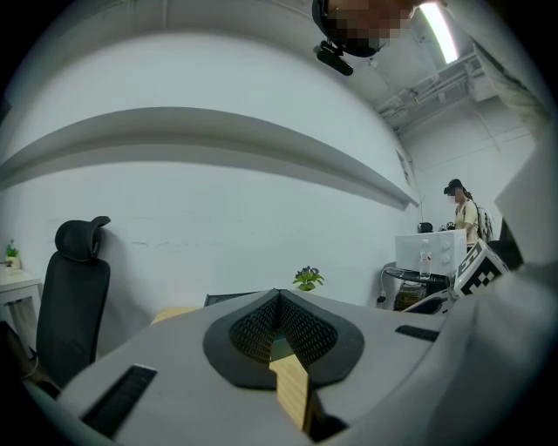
In camera coordinates, the spot at (388,279) has a depth of 106.1 cm.
The spot at (198,132) appears at a camera distance of 48.4 cm.
The spot at (364,200) has a depth from the camera of 97.9 cm.
From the viewpoint of this photo, the spot at (359,150) is 78.6 cm away.
From where the picture was taken, the spot at (330,184) is about 81.4 cm away.
